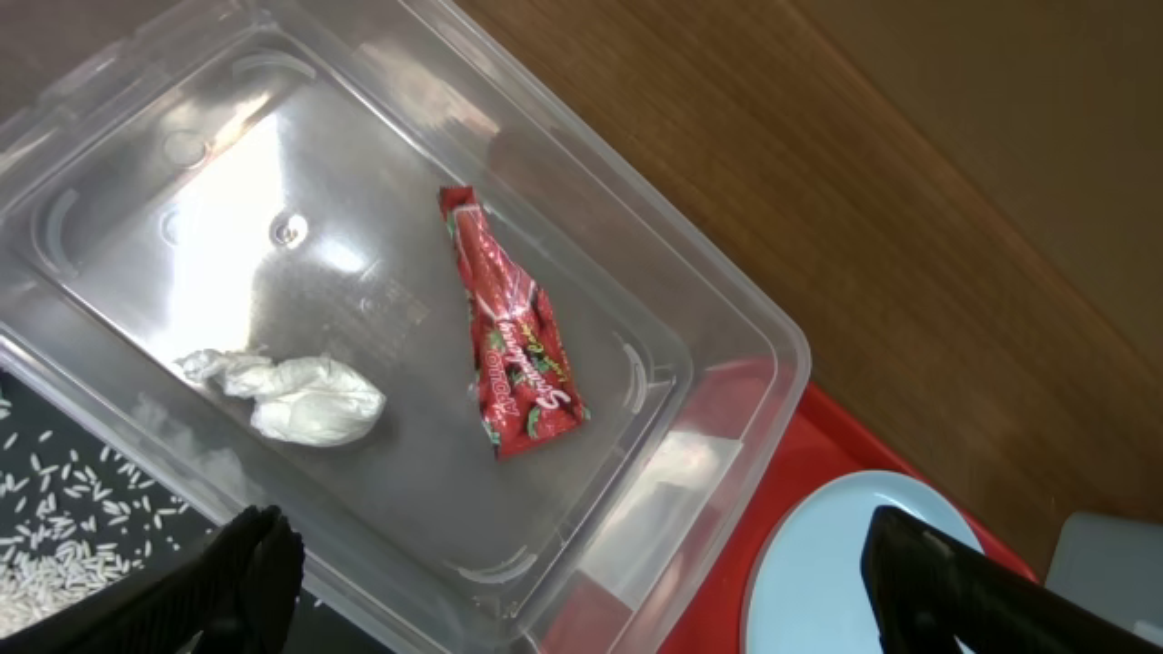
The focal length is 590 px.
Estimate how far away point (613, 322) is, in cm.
32.8
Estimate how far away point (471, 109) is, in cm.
27.3
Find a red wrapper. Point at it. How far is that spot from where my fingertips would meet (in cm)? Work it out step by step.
Where the fingertips would meet: at (577, 537), depth ≈ 9.5 cm
Red wrapper: at (527, 391), depth ≈ 29.6 cm
Forward = object depth - fingertip depth = 29.6 - 9.5 = 20.1 cm
Right of the fingertips ≈ -2.7 cm
Down from the fingertips ≈ -0.2 cm
Total distance = sqrt(forward^2 + right^2 + down^2) = sqrt(20.1^2 + (-2.7)^2 + (-0.2)^2) = 20.3 cm
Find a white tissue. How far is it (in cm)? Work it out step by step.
Position in the image: (317, 400)
Edge pixels: (277, 438), (282, 362)
Size in pixels = sqrt((282 - 277)^2 + (438 - 362)^2) = 76 px
True size ≈ 3.2 cm
Distance = focal length * true size / size in pixels = 590 * 3.2 / 76 = 24.8 cm
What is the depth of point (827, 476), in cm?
35.9
